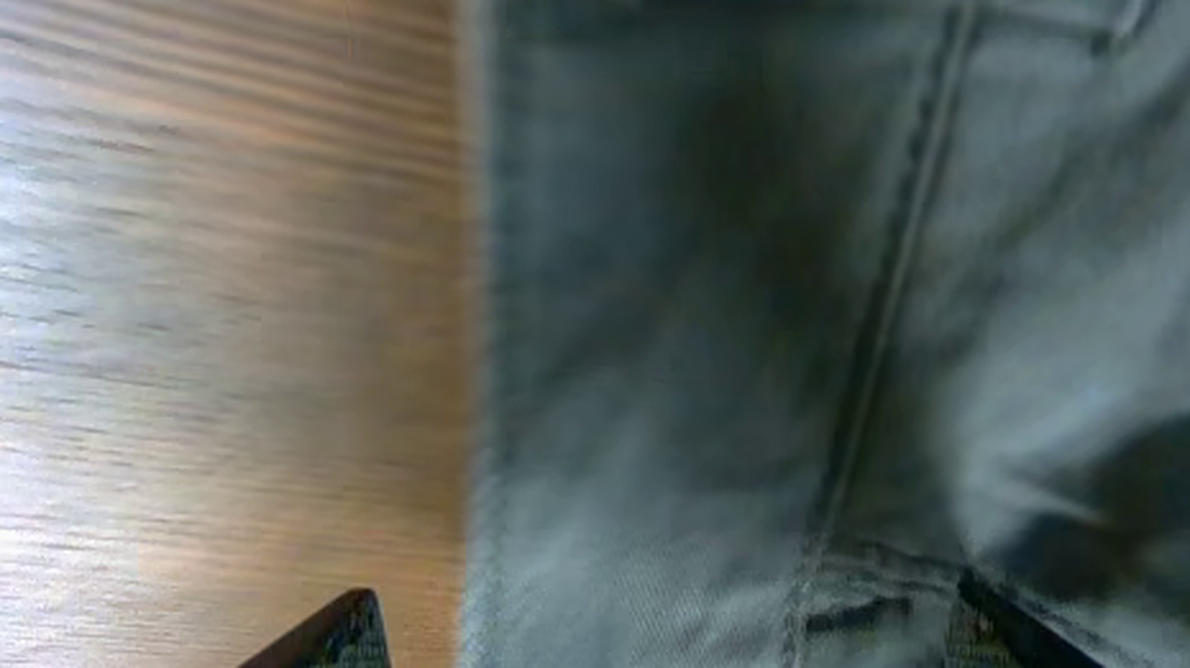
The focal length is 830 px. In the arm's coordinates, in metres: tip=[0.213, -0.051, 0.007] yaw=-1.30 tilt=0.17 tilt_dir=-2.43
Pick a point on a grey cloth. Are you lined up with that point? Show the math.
Grey cloth: pixel (986, 159)
Going straight down, the gripper lands at: (656, 528)
Gap right in the picture: about 0.032 m
Gap up in the picture: about 0.050 m
Picture right, in the arm's axes = (cos(yaw), sin(yaw)) = (cos(-1.30), sin(-1.30)) = (0.267, -0.964)
Picture up, in the arm's axes = (-sin(yaw), cos(yaw)) = (0.964, 0.267)
Move = gap right * picture right + gap up * picture up = 0.032 * (0.267, -0.964) + 0.050 * (0.964, 0.267) = (0.057, -0.017) m
New position = tip + move = (0.213, -0.051) + (0.057, -0.017) = (0.270, -0.068) m
Distance to move = sqrt(0.057^2 + (-0.017)^2) = 0.059 m
Lined up (within 0.02 m)? 0.059 >= 0.02, so no
